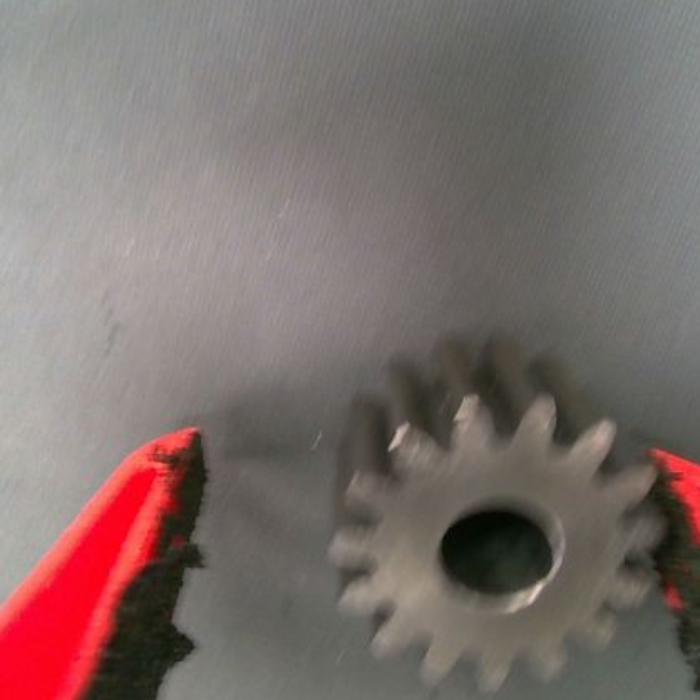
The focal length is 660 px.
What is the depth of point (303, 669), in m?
0.120
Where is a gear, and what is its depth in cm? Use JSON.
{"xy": [409, 518], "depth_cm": 8.4}
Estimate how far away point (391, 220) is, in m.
0.097
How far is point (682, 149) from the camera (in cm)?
9.5
